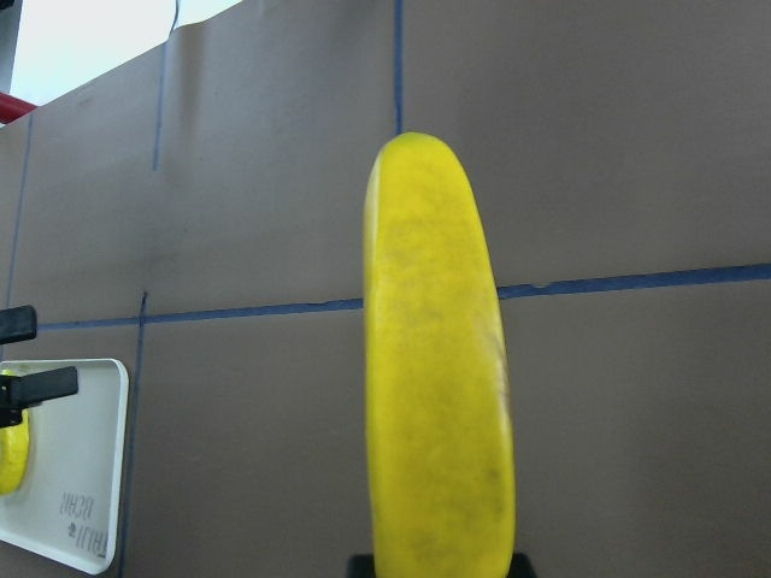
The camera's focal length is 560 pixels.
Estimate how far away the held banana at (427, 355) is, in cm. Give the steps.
Real size ≈ 3.1 cm
Opposite edges: (366, 359), (505, 352)
Apparent size = sqrt((505 - 366)^2 + (359 - 352)^2) = 139 px
Depth = focal length * real size / apparent size = 560 * 3.1 / 139 = 12.5 cm
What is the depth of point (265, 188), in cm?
63.3
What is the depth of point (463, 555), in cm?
10.8
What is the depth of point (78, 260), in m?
0.845
